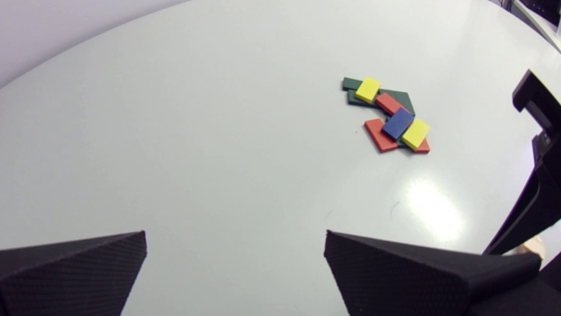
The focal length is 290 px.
does pixel [135, 217] sit closer to the lens than pixel [0, 82] does
Yes.
What's the depth to pixel [404, 73]? Answer in centimetres. Roughly is fine. Tell me briefly.
In this image, the depth of pixel [404, 73] is roughly 39 cm.
Can you tell how far pixel [385, 24] is from the camera? Answer in centimetres. Roughly is fine. Tell me briefly.
Measured from the camera, pixel [385, 24] is 48 cm away.
If you measured from the camera, how much farther would pixel [145, 114] be than pixel [214, 180]? Answer in centimetres. Roughly is fine. Tell me briefly.
Subtracting the depth of pixel [214, 180] from that of pixel [145, 114] gives 5 cm.
Need depth of pixel [5, 237] from the camera. Answer in centimetres. Roughly is fine. Tell me briefly.
In this image, the depth of pixel [5, 237] is roughly 21 cm.
